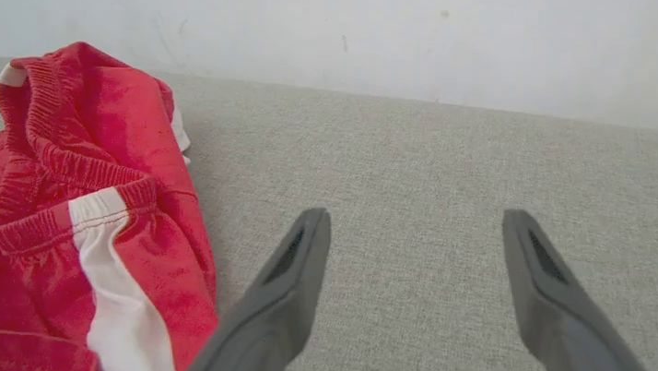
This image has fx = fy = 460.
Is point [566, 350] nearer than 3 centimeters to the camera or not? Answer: no
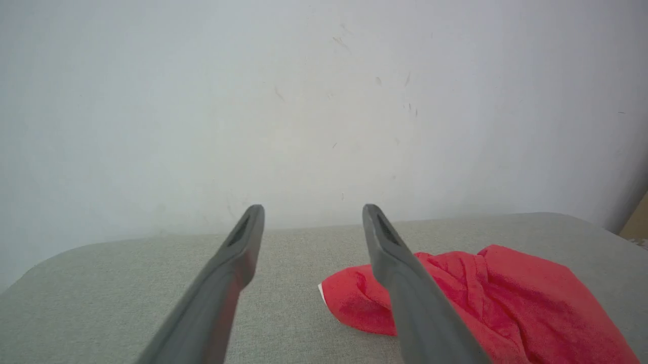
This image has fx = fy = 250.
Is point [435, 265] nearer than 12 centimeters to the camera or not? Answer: no
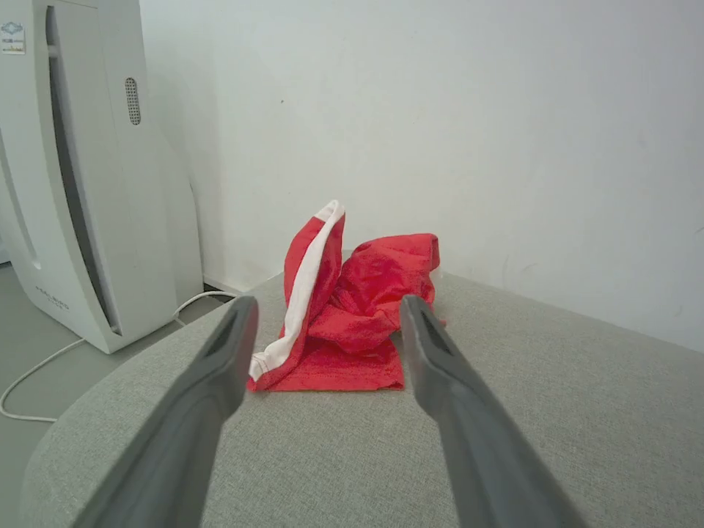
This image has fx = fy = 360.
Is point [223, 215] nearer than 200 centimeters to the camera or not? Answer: yes
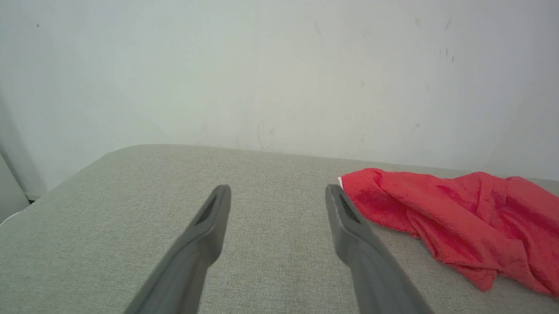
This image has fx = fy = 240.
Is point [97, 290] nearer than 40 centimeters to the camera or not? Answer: yes
